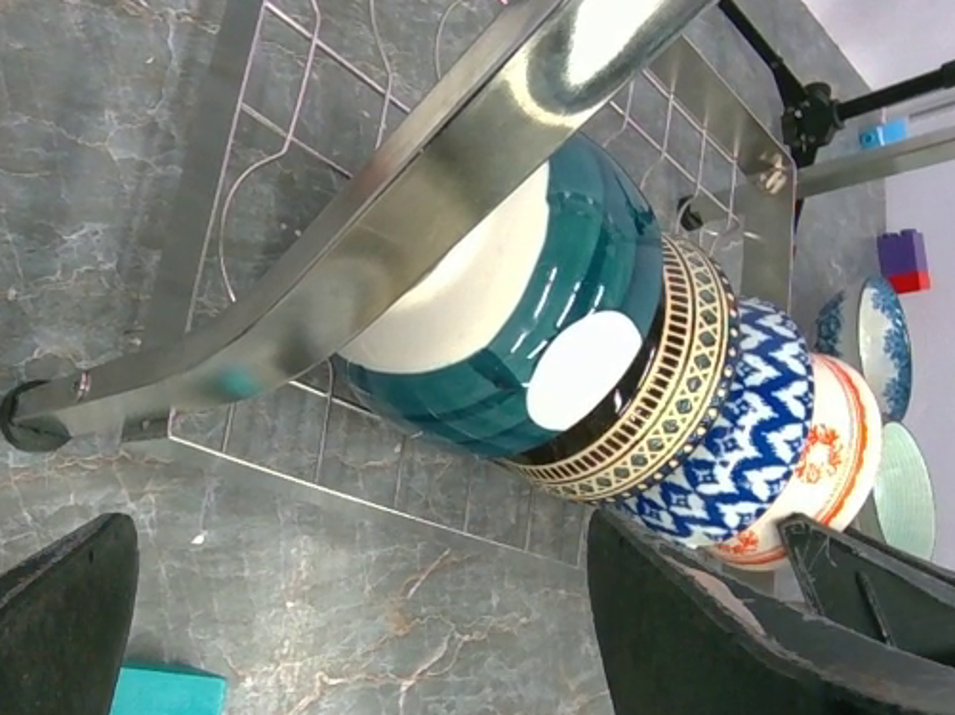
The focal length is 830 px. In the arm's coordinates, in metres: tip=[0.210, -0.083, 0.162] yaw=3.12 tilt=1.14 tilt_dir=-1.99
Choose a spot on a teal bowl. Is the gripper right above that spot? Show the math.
Teal bowl: pixel (506, 346)
Spot straight below the gripper: (50, 527)
Gap right in the picture ~ 0.080 m
Gap up in the picture ~ 0.050 m
Picture right, in the arm's axes = (cos(yaw), sin(yaw)) = (cos(3.12), sin(3.12)) = (-1.000, 0.022)
Picture up, in the arm's axes = (-sin(yaw), cos(yaw)) = (-0.022, -1.000)
Move = gap right * picture right + gap up * picture up = 0.080 * (-1.000, 0.022) + 0.050 * (-0.022, -1.000) = (-0.081, -0.048) m
New position = tip + move = (0.210, -0.083) + (-0.081, -0.048) = (0.129, -0.131) m
Length of the move = sqrt((-0.081)**2 + (-0.048)**2) = 0.094 m
Lined up (within 0.02 m)? 0.094 >= 0.02, so no
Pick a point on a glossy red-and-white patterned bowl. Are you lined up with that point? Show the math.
Glossy red-and-white patterned bowl: pixel (835, 469)
Spot straight below the gripper: (50, 527)
Gap right in the picture ~ 0.293 m
Gap up in the picture ~ 0.021 m
Picture right, in the arm's axes = (cos(yaw), sin(yaw)) = (cos(3.12), sin(3.12)) = (-1.000, 0.022)
Picture up, in the arm's axes = (-sin(yaw), cos(yaw)) = (-0.022, -1.000)
Move = gap right * picture right + gap up * picture up = 0.293 * (-1.000, 0.022) + 0.021 * (-0.022, -1.000) = (-0.293, -0.015) m
New position = tip + move = (0.210, -0.083) + (-0.293, -0.015) = (-0.083, -0.098) m
Length of the move = sqrt((-0.293)**2 + (-0.015)**2) = 0.293 m
Lined up (within 0.02 m)? 0.293 >= 0.02, so no
